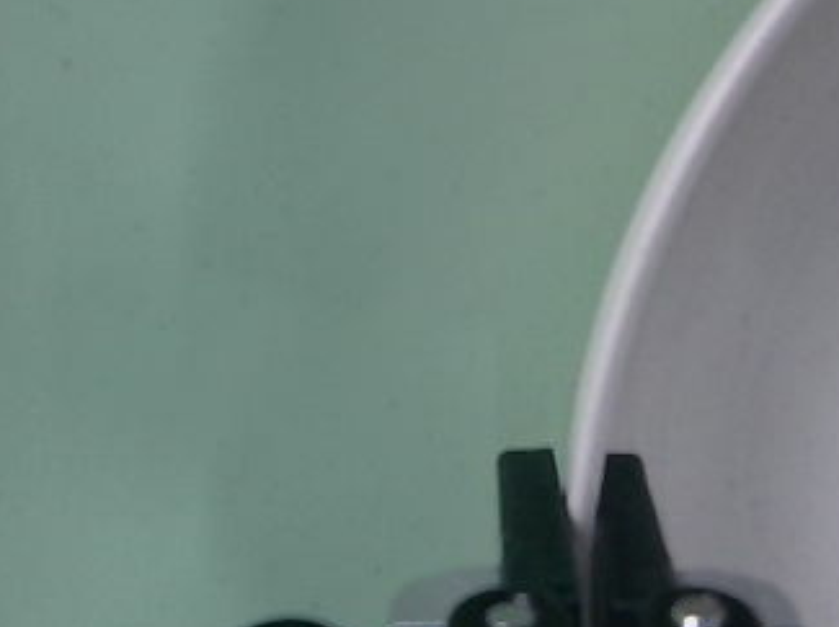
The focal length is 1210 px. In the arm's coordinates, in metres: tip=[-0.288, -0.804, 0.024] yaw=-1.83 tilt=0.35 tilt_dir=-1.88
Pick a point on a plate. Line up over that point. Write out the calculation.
Plate: pixel (778, 300)
Spot straight below the gripper: (573, 535)
Gap right in the image ≈ 0.028 m
Gap up in the image ≈ 0.029 m
Image right, in the arm's axes = (cos(yaw), sin(yaw)) = (cos(-1.83), sin(-1.83)) = (-0.256, -0.967)
Image up, in the arm's axes = (-sin(yaw), cos(yaw)) = (0.967, -0.256)
Move = gap right × image right + gap up × image up = 0.028 × (-0.256, -0.967) + 0.029 × (0.967, -0.256) = (0.021, -0.035) m
Goal = tip + move = (-0.288, -0.804) + (0.021, -0.035) = (-0.267, -0.839) m
Distance to move = √(0.021² + (-0.035)²) = 0.041 m
Lined up before the move (within 0.02 m)? 0.041 ≥ 0.02, so no
